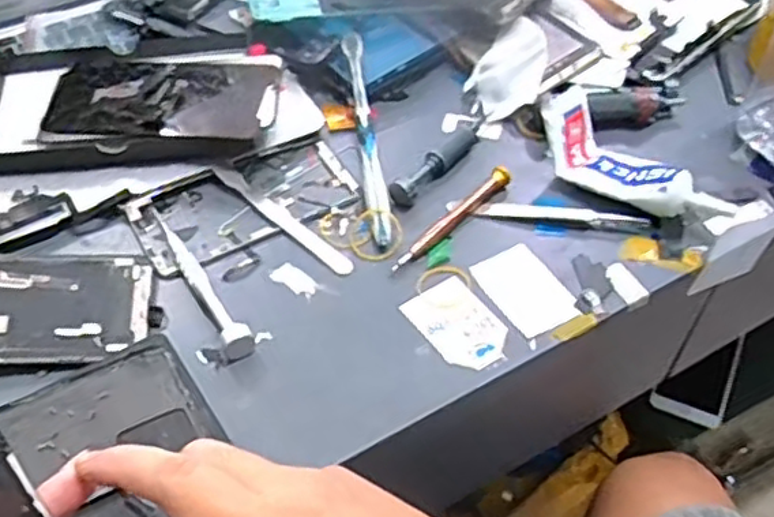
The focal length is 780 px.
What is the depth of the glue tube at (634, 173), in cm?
47.6
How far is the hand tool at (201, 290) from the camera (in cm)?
45.6
